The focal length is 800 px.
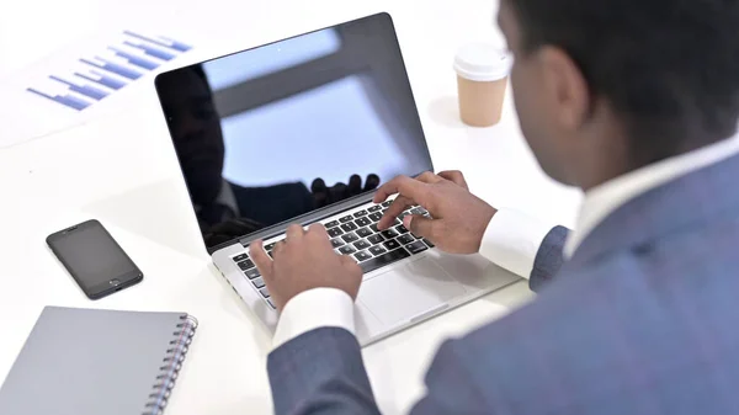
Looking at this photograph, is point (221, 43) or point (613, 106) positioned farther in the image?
point (221, 43)

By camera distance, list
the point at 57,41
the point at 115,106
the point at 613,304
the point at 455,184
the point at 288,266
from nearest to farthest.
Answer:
the point at 613,304, the point at 288,266, the point at 455,184, the point at 115,106, the point at 57,41

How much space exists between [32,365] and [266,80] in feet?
1.26

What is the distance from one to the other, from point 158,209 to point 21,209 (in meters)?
0.17

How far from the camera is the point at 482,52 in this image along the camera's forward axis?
3.56ft

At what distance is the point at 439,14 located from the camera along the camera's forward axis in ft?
4.65

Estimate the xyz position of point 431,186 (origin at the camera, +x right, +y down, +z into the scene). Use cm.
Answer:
(7, -2, 89)

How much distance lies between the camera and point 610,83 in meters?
0.49

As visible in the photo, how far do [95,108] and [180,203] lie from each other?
285 millimetres

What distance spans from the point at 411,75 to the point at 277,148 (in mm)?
401

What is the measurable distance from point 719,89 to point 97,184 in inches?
30.3

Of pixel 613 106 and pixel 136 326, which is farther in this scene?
pixel 136 326

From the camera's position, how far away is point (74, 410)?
690 mm

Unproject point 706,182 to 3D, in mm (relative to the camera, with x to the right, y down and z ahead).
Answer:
(197, -14, 466)

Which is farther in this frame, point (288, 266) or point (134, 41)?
point (134, 41)

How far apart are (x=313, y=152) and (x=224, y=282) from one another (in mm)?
181

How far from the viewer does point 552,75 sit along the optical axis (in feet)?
1.71

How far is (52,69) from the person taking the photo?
1274 mm

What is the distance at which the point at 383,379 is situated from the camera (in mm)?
730

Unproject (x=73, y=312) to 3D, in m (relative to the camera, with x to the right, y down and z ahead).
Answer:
(-0.30, 0.11, 0.81)

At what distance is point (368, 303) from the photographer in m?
0.80

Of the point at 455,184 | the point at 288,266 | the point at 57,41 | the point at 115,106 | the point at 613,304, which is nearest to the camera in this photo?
the point at 613,304

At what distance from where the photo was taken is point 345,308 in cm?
73
